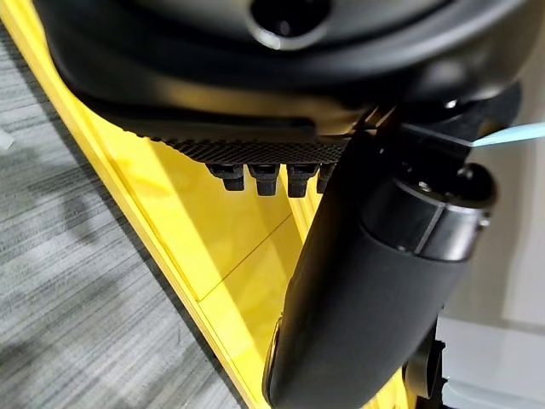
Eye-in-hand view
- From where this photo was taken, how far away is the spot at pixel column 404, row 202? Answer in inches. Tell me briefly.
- Roughly 2.5 in.
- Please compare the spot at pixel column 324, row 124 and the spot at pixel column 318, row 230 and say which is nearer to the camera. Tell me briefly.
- The spot at pixel column 324, row 124.
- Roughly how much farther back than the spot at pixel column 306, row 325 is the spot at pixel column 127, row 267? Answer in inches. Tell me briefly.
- By about 20.8 in.
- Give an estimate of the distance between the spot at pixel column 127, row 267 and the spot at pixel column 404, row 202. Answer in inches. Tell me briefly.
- Just about 27.7 in.
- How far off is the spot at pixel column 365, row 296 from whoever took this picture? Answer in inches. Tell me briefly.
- About 3.1 in from the camera.
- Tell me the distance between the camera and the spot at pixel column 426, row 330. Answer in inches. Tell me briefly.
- Estimated at 3.2 in.
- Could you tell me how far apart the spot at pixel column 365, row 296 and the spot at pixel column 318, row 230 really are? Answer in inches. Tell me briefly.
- Roughly 1.0 in.
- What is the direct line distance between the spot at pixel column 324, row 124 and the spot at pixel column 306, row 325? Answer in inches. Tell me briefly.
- Straight line: 2.8 in.
